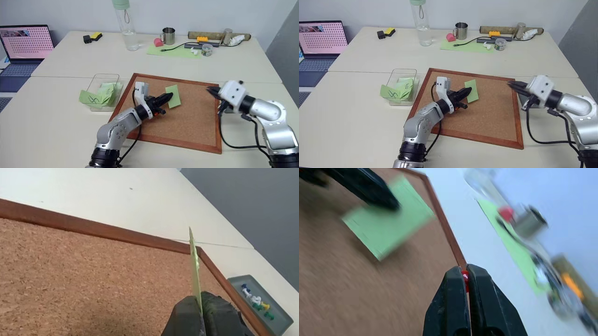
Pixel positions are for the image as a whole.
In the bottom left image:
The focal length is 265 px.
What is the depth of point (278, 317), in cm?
36.5
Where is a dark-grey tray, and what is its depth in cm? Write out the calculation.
Pixel: (278, 317)
Opposite edges: (240, 275), (285, 330)
Apparent span = √((285 - 240)² + (330 - 275)²) = 71 px
Physical span ≈ 9.6 cm
Distance = focal length · physical span / apparent span = 265 · 9.6 / 71 = 35.8 cm
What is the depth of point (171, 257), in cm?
26.8
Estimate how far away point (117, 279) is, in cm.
18.6
